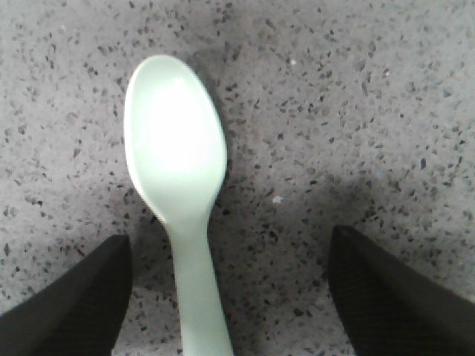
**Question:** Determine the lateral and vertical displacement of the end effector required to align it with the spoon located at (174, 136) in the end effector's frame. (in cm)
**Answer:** You'd move 1.8 cm left and 3.7 cm up.

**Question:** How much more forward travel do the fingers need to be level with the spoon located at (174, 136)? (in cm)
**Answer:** 1.2 cm ahead.

